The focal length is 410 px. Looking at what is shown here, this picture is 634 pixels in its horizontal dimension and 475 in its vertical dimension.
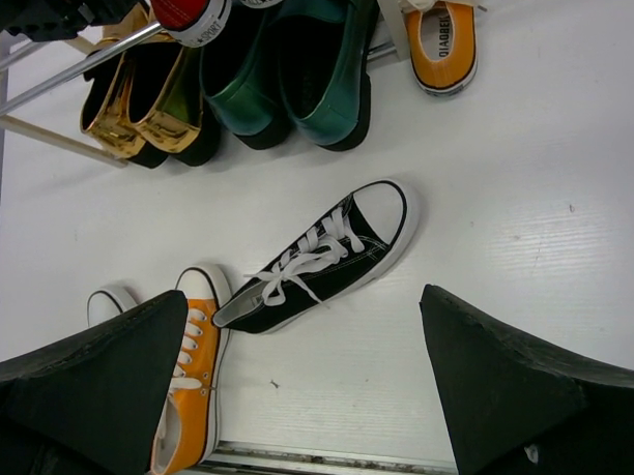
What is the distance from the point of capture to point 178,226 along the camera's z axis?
579mm

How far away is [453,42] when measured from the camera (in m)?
0.397

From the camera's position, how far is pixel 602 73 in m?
0.397

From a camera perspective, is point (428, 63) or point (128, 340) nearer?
point (128, 340)

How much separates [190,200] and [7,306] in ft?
1.391

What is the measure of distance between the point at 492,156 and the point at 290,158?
0.777ft

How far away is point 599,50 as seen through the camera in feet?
1.316

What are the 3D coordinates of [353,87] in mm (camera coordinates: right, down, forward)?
(38, -157, 430)

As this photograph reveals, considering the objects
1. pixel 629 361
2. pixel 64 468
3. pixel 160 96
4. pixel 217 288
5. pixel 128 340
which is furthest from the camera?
pixel 217 288

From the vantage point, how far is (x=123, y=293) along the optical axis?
57.8 cm

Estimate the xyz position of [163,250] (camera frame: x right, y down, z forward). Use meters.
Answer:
(-0.220, 0.019, 0.584)

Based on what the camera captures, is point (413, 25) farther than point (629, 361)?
Yes

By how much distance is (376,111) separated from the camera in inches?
19.07

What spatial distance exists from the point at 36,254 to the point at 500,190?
28.64 inches

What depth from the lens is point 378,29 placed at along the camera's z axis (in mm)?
490

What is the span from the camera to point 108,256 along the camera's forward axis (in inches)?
24.64

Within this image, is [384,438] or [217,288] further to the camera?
[217,288]

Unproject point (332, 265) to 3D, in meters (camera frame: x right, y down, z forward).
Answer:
(0.016, 0.030, 0.432)

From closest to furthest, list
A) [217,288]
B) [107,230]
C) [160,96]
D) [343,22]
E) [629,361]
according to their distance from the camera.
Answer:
1. [629,361]
2. [343,22]
3. [160,96]
4. [217,288]
5. [107,230]

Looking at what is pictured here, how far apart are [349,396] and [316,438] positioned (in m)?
0.064

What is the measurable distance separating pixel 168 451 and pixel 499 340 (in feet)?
1.564

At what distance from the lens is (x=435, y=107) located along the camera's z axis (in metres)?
0.458

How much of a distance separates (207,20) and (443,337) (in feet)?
1.020
